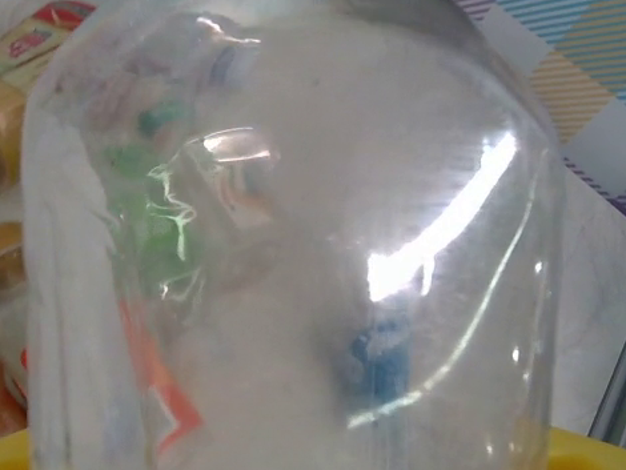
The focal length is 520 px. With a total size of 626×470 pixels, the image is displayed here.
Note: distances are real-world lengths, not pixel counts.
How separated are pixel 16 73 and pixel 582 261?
502 millimetres

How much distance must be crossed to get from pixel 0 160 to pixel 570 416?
16.65 inches

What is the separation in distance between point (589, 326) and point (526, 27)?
0.357 metres

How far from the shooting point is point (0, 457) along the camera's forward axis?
6.6 cm

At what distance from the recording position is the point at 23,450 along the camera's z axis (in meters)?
0.068

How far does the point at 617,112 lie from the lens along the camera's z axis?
59.9cm

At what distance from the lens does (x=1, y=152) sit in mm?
279

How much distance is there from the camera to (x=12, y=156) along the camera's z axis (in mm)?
286

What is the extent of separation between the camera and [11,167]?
0.287m

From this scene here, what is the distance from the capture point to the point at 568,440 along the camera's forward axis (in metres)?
0.075

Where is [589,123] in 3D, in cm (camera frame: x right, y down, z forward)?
(32.2, -13.1, 62.2)

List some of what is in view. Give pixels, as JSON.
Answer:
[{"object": "clear bottle", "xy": [293, 254]}]

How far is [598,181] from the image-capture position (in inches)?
25.34

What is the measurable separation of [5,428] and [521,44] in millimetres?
641

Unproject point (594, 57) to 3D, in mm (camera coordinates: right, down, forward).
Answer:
(312, -197, 590)
